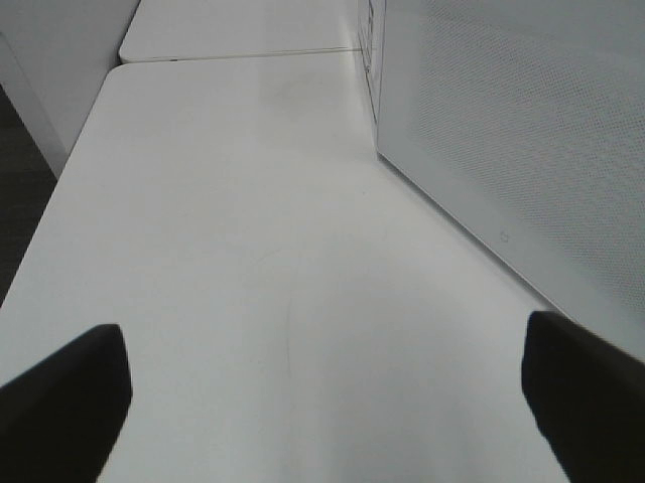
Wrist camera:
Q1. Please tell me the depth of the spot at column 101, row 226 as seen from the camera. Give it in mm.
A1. About 498 millimeters

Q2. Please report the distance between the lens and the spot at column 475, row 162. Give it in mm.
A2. About 410 millimeters

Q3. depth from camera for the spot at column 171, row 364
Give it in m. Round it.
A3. About 0.39 meters

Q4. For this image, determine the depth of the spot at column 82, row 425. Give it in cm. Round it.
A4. About 10 centimeters

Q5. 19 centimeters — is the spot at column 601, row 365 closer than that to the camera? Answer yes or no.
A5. Yes

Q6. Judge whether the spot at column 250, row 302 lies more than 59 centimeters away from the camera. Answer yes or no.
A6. No

